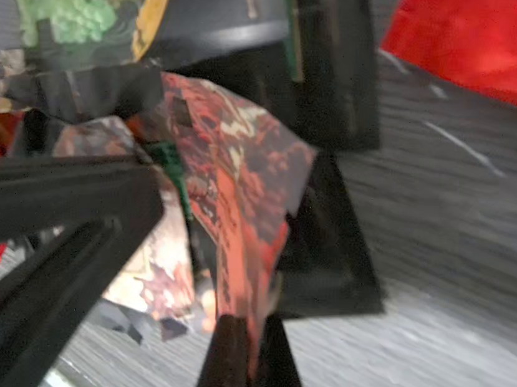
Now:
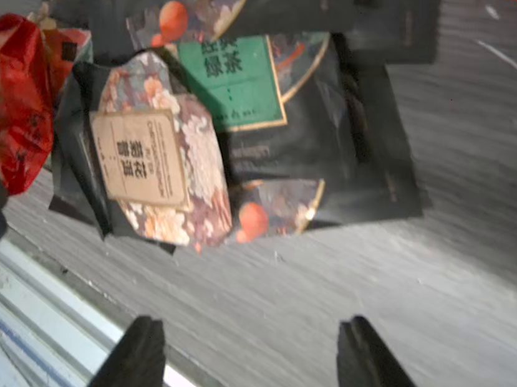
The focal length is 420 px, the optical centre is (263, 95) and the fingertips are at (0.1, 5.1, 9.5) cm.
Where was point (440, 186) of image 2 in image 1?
[401, 277]
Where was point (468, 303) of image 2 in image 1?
out of view
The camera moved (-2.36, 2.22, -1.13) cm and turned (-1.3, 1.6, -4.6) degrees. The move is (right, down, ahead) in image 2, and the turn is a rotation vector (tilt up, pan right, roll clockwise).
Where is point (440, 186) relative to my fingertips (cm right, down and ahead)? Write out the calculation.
Same point in image 1: (401, 277)
Lens distortion: small
With the camera's turn undone = (401, 277) rotated by (1.3, -1.6, 4.6) degrees = (373, 274)
Parallax in y = 274 − 186 = 88 px
Pixels from centre = 274 − 95 = 179 px
Depth = (focal length × move down − pixels from centre × move ahead) ÷ parallax = (420 × 2.22 − 179 × (-1.13)) ÷ 88 = (932.4 − (-202.27)) ÷ 88 = 1134.67 ÷ 88 = 12.9 cm
Right of the camera ≈ 5.4 cm
Down from the camera ≈ 2.6 cm
From the fingertips = (right, down, depth) − fingertips = (5.4, 2.6, 12.9) − (0.1, 5.1, 9.5) = (5.3, -2.5, 3.4) cm
Is that point where the fingertips would close? no
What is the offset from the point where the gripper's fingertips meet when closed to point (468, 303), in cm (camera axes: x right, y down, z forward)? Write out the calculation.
Same point in image 1: out of view, so can't triangulate
Estimated depth ≈ 13.4 cm
Right of the camera ≈ 6.6 cm
Down from the camera ≈ 6.2 cm
From the fingertips = (right, down, depth) − fingertips = (6.6, 6.2, 13.4) − (0.1, 5.1, 9.5) = (6.5, 1.1, 3.9) cm
Is that point where the fingertips would close? no
